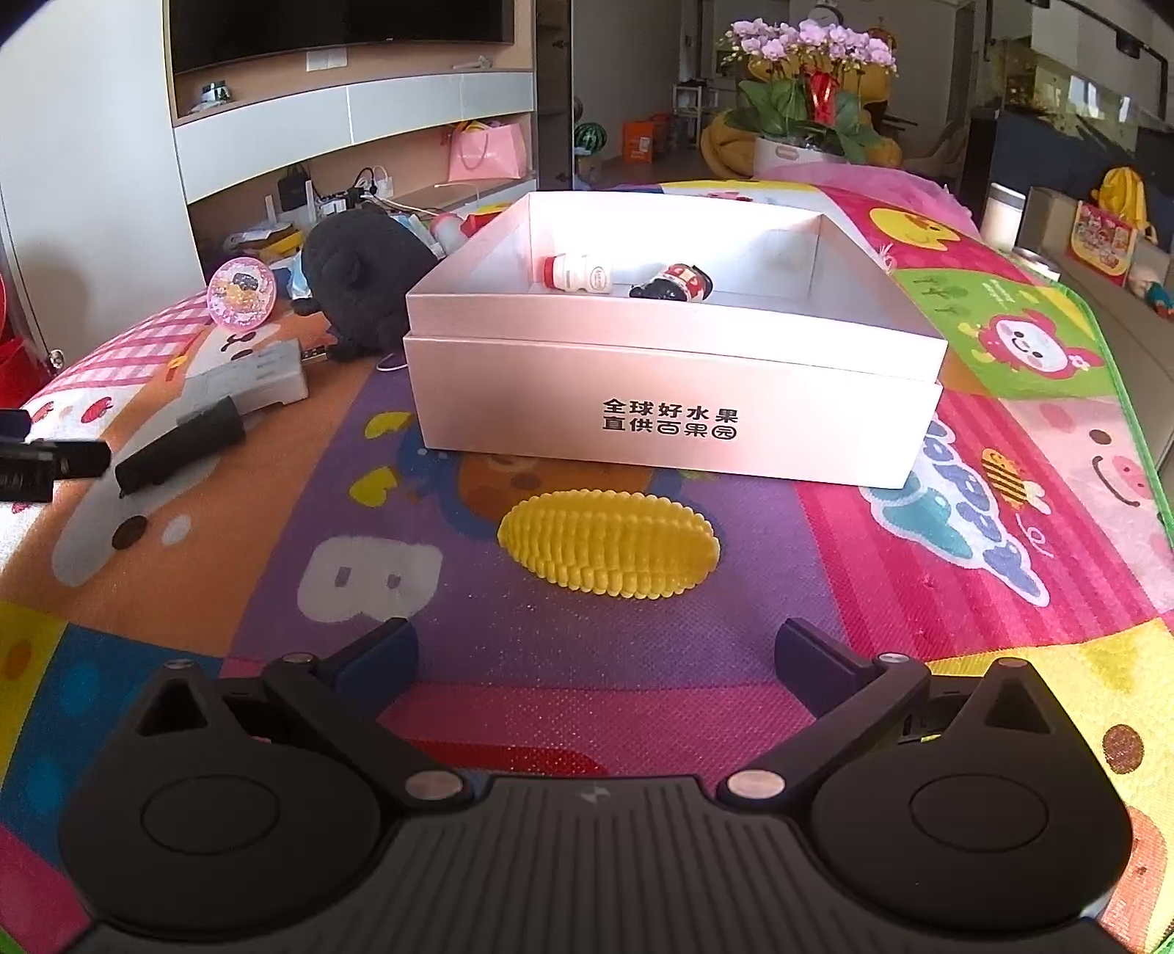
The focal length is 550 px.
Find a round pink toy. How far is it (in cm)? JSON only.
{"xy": [241, 290], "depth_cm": 31.0}
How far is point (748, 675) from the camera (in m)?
0.14
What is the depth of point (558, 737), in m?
0.13
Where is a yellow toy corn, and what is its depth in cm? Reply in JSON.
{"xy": [608, 543], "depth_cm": 14.9}
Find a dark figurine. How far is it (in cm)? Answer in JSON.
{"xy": [672, 282], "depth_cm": 28.1}
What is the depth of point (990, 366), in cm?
31.8
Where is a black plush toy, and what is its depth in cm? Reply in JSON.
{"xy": [360, 271], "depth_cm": 24.3}
